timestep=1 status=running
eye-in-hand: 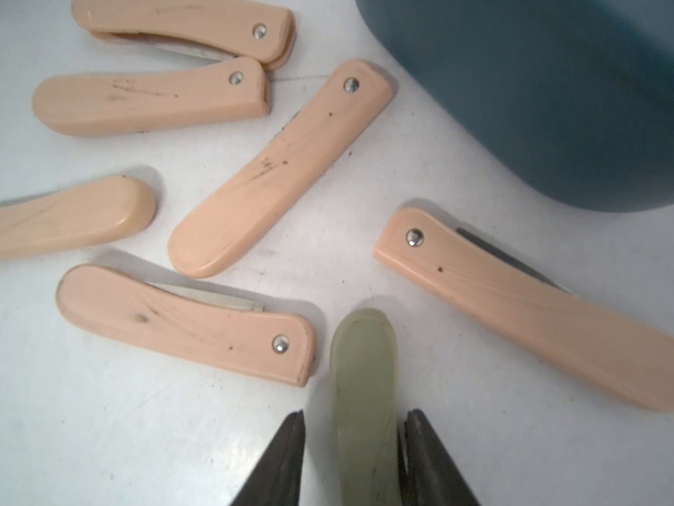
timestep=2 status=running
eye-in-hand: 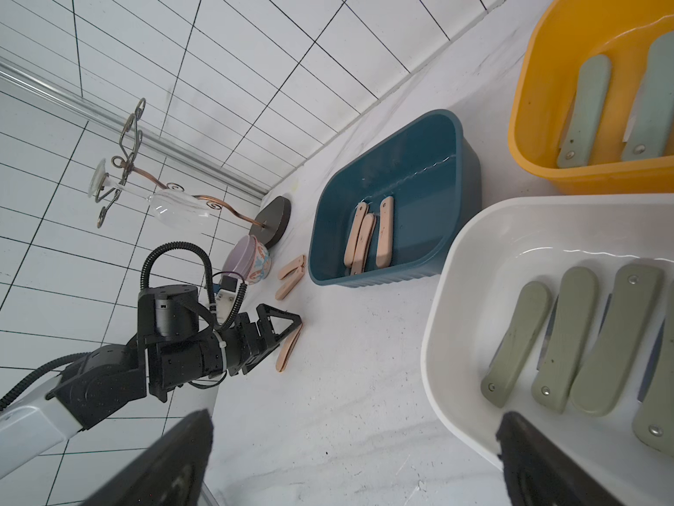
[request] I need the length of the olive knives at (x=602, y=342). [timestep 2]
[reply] 9.9 cm
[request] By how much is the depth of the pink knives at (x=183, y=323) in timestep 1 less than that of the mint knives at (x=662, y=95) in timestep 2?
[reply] 10.6 cm
